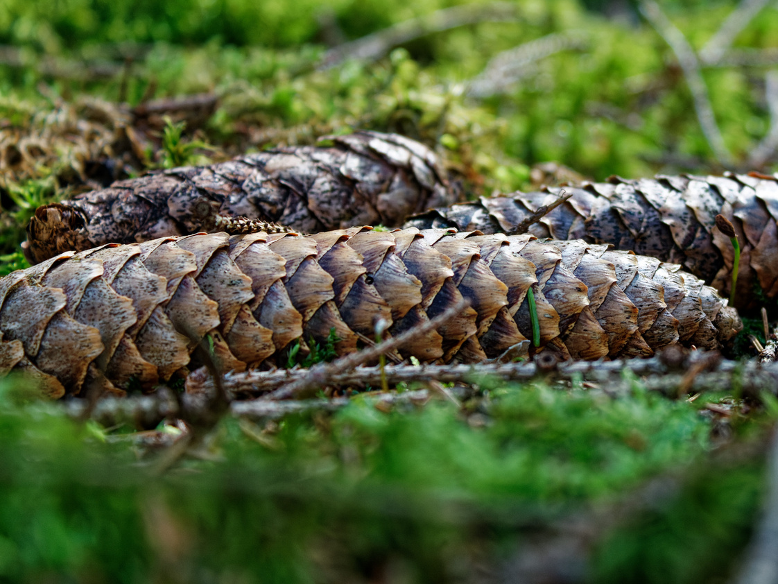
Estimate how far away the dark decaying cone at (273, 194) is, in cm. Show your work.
Endpoints: (35, 213), (445, 169)
Real size ~ 8.2 cm
Size in pixels = sqrt((445 - 35)**2 + (213 - 169)**2) = 412 px
Focal length ~ 2790 px
Distance from the camera = focal length * real size / size in pixels = 2790 * 8.2 / 412 = 55.5 cm
